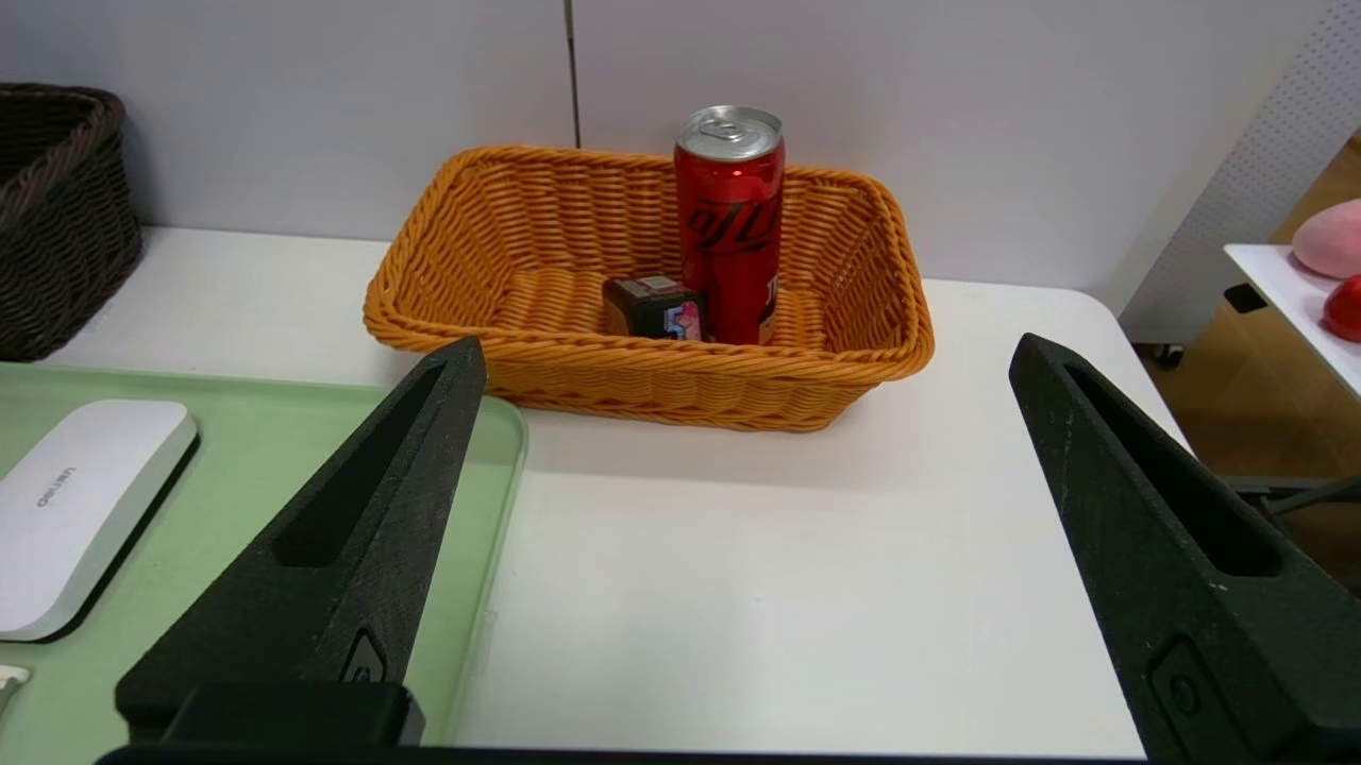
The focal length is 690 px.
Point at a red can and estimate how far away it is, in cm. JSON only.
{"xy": [729, 141], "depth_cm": 33.8}
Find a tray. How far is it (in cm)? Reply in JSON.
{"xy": [276, 426], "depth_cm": 39.8}
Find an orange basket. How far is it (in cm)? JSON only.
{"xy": [540, 221], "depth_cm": 48.6}
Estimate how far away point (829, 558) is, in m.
0.359
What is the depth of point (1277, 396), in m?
1.561
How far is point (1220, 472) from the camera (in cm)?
143.5
